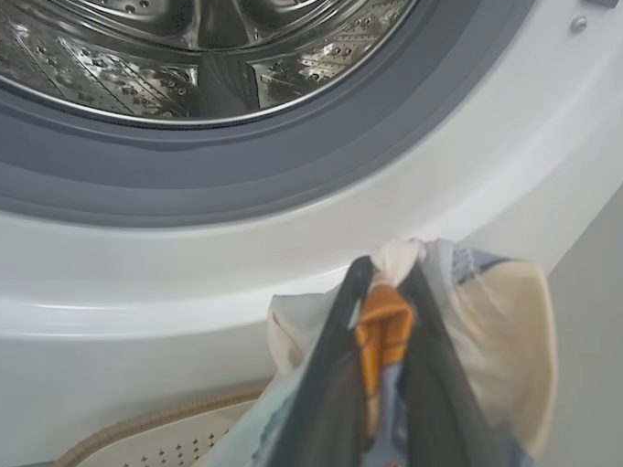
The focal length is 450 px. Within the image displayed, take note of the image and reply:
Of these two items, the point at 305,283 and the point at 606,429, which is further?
the point at 606,429

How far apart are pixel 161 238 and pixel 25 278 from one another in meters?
0.072

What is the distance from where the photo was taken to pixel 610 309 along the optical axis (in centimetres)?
62.1

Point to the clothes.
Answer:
(492, 325)

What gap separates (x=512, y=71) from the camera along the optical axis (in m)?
0.203

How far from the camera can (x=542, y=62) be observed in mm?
200

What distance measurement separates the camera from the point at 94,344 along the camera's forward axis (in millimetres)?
288

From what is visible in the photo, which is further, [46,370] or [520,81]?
[46,370]

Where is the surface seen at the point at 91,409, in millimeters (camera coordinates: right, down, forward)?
(-147, 119, 345)

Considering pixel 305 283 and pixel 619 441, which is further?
pixel 619 441

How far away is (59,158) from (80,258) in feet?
0.178

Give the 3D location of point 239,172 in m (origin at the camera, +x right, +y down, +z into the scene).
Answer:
(-0.038, -0.033, 0.247)

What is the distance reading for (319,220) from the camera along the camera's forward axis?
0.260 metres

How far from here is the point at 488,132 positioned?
230 millimetres

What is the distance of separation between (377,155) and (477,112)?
0.189 ft

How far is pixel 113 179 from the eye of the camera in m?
0.232

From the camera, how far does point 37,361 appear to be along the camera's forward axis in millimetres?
292

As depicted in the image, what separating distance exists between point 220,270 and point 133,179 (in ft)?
0.242
